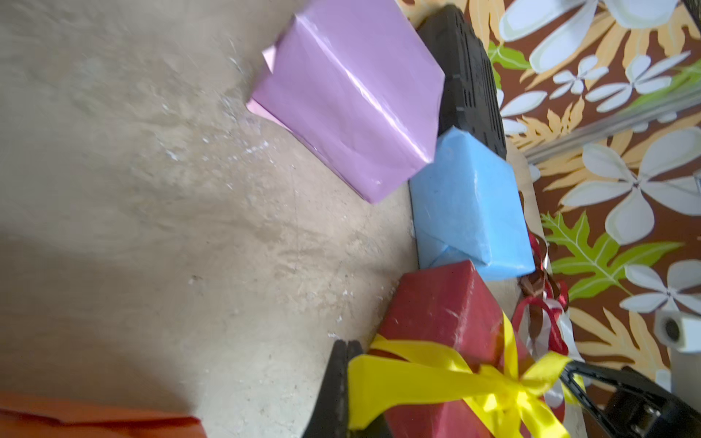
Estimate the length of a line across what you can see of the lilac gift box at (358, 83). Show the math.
Actual span ~ 13.0 cm
Endpoints: (287, 28), (435, 143)
Span in the image = sqrt((435 - 287)**2 + (143 - 28)**2) = 187 px
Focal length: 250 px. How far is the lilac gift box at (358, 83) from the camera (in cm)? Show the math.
Depth = focal length * actual span / span in the image = 250 * 13.0 / 187 = 17.4 cm
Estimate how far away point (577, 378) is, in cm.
27.0
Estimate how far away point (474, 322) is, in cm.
18.1
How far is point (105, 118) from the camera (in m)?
0.137
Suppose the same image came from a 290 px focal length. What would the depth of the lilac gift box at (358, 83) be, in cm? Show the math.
Depth = focal length * actual span / span in the image = 290 * 13.0 / 187 = 20.2 cm
